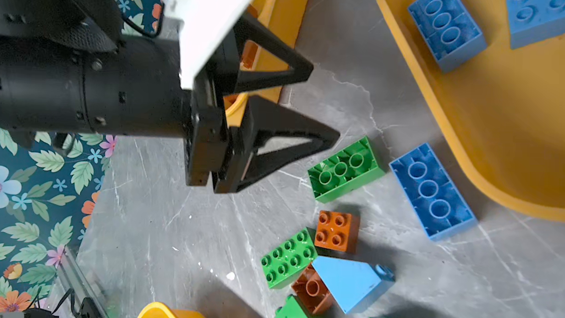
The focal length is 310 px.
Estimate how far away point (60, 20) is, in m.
0.14
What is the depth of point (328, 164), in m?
0.30
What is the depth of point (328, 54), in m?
0.35
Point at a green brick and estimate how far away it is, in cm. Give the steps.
Pixel: (351, 168)
Endpoints: (311, 186), (374, 156)
Apparent size = sqrt((374 - 311)^2 + (186 - 156)^2) = 70 px
True size: about 6.2 cm
Depth = focal length * true size / apparent size = 310 * 6.2 / 70 = 27.5 cm
